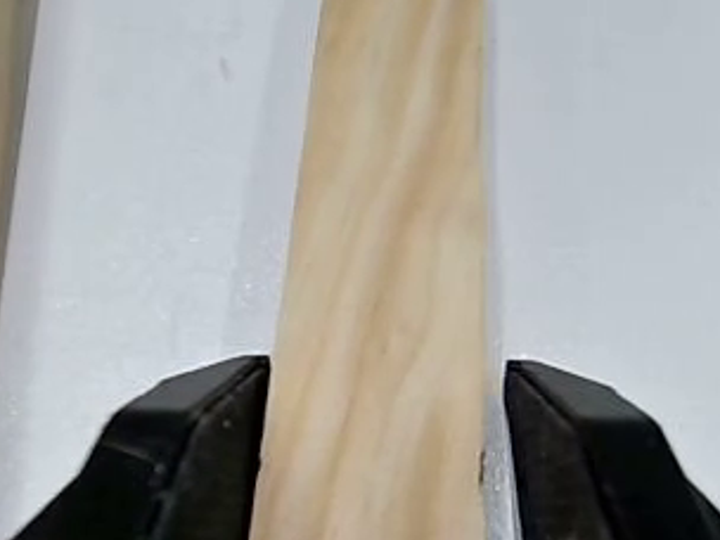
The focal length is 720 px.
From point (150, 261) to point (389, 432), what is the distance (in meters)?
0.050

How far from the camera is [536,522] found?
82 millimetres

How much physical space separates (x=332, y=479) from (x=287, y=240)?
0.130 feet

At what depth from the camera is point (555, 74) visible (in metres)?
0.128

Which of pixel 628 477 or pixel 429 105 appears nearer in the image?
pixel 628 477

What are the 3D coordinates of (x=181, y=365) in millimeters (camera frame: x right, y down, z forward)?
(-26, 14, 105)

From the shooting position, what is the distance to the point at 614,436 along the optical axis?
7.0 centimetres

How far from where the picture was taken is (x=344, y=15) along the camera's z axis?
0.379 feet

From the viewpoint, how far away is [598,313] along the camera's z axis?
0.109 m

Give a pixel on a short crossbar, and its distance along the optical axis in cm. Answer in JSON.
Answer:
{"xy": [380, 309], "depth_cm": 9.2}

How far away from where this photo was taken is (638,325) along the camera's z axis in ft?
0.353

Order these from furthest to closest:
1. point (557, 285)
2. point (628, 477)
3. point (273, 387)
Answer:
point (557, 285), point (273, 387), point (628, 477)

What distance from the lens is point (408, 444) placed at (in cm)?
8.3

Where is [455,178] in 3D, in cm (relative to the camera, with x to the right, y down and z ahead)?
(1.3, -1.3, 10.1)

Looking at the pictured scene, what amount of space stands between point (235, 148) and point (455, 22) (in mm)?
41

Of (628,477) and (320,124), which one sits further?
(320,124)

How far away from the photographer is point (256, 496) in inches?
3.30

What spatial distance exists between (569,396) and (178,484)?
43 millimetres
